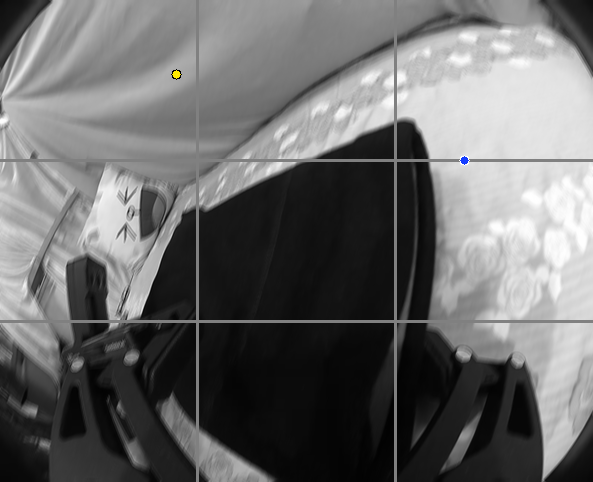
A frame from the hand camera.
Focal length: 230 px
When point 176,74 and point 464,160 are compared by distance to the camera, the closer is point 464,160.
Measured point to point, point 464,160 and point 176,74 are 40.5cm apart.
